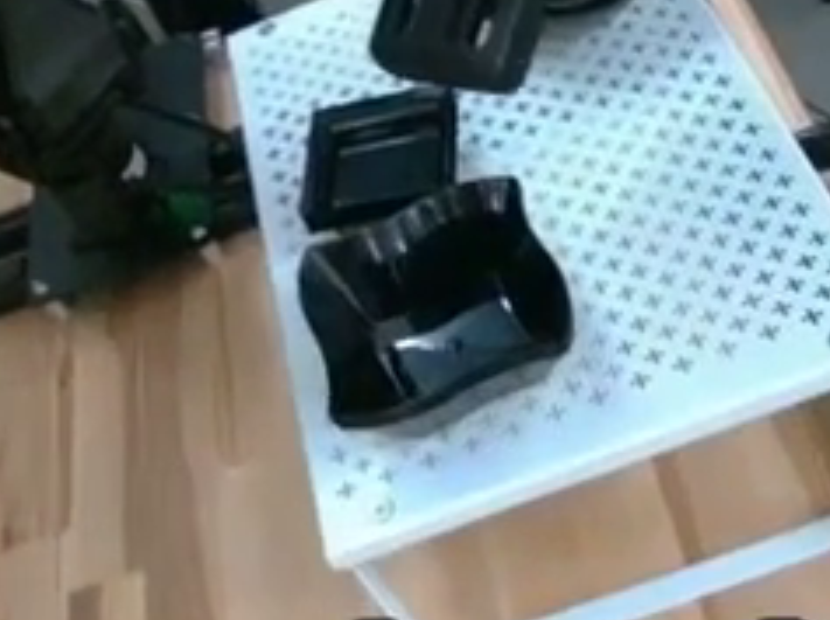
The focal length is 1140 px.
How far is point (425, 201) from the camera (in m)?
0.428
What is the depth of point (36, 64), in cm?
58.9
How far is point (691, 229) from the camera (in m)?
0.437
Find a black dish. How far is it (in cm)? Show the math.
Position in the image: (436, 295)
Opposite edges: (325, 359), (552, 258)
Size in the image = sqrt((552 - 325)^2 + (359 - 258)^2) = 248 px
Real size: about 8.7 cm
Depth = focal length * real size / size in the image = 1140 * 8.7 / 248 = 40.0 cm
